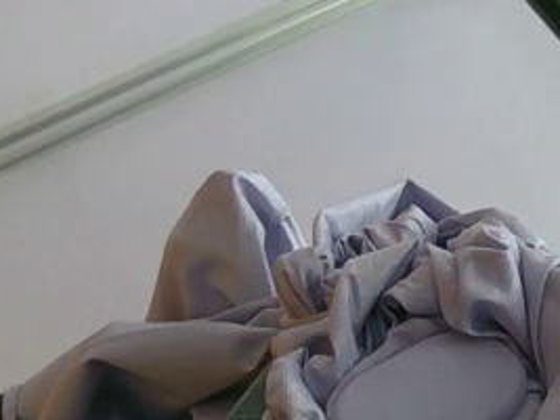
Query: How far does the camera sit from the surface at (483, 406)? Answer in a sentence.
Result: The surface at (483, 406) sits about 10.1 cm away.
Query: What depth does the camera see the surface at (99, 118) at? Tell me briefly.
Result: Depth: 92.6 cm.
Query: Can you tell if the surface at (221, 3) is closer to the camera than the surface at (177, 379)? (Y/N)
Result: N
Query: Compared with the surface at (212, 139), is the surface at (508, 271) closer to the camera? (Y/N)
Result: Y
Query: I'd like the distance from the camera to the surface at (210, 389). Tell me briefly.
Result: Looks like 14.0 cm.
